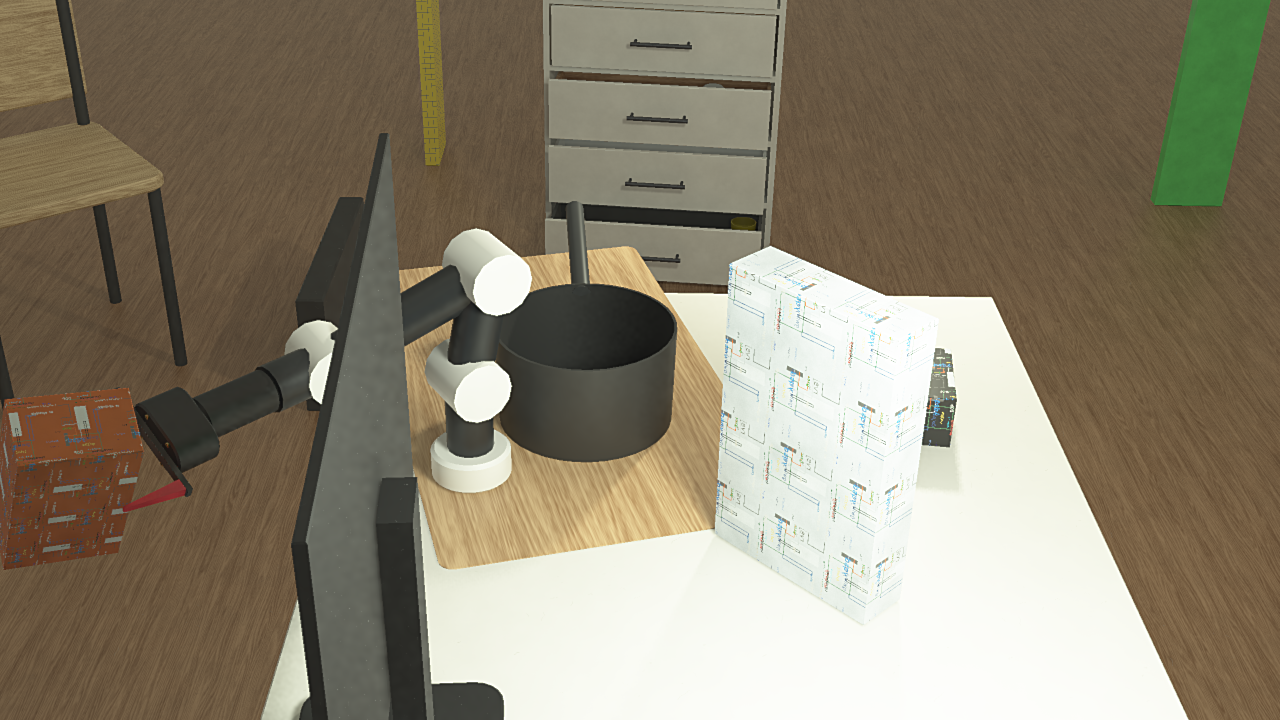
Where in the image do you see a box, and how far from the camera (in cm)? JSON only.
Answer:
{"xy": [66, 475], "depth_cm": 121.8}

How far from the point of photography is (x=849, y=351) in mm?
1238

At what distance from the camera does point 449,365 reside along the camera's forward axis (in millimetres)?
1463

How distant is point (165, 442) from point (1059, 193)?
11.209 ft

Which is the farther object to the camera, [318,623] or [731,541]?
[731,541]

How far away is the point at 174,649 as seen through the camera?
249.1 centimetres

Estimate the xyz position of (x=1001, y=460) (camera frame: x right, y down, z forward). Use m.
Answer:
(0.393, 0.109, 1.588)

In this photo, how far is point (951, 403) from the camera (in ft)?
5.180

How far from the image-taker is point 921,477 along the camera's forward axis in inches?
61.27

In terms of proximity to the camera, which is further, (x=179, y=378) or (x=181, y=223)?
(x=181, y=223)

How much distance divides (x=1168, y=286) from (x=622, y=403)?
2621 mm

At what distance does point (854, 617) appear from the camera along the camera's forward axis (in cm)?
134.9

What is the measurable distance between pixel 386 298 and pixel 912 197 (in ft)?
10.745

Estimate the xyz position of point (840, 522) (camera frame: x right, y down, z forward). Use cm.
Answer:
(18.1, 14.7, 131.9)

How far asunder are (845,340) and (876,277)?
8.449 ft

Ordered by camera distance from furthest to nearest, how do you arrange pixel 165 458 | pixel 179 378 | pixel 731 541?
1. pixel 179 378
2. pixel 731 541
3. pixel 165 458

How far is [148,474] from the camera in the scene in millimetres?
2939

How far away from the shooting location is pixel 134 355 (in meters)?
3.349
